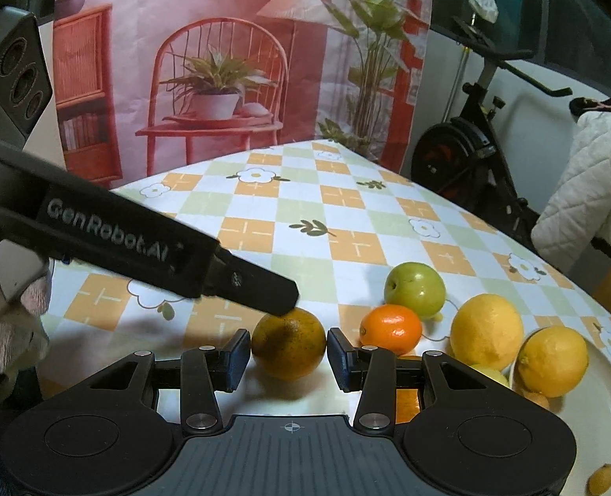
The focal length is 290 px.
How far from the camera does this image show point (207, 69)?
0.706 metres

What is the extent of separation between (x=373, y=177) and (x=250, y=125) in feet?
1.834

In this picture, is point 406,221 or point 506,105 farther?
point 506,105

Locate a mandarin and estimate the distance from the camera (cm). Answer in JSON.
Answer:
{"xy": [391, 330], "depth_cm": 17.2}

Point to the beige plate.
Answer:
(602, 424)

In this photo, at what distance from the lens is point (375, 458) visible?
45 mm

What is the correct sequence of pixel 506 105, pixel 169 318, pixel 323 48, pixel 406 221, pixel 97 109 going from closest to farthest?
pixel 169 318, pixel 406 221, pixel 97 109, pixel 323 48, pixel 506 105

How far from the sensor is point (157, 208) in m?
0.310

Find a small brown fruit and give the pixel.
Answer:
(602, 479)

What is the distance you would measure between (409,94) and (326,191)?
2.639 ft

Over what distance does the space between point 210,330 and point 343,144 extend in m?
0.921

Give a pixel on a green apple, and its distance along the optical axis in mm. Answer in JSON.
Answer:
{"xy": [415, 290], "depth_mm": 196}

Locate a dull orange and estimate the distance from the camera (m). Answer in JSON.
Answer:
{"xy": [288, 347], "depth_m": 0.132}

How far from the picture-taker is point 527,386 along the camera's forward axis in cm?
15.3

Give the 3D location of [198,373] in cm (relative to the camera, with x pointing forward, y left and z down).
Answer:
(7.5, 3.1, 3.6)

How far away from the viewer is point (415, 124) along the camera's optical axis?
1345mm

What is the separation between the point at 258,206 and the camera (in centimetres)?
33.4

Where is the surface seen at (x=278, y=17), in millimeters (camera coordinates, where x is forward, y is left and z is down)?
(663, 66, -679)

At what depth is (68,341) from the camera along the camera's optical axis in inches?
6.10

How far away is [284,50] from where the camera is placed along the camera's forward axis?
2.419 ft

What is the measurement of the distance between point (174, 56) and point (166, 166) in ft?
1.160

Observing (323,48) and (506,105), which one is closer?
(323,48)

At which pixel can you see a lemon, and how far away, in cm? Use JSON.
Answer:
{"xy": [485, 332], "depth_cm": 15.8}
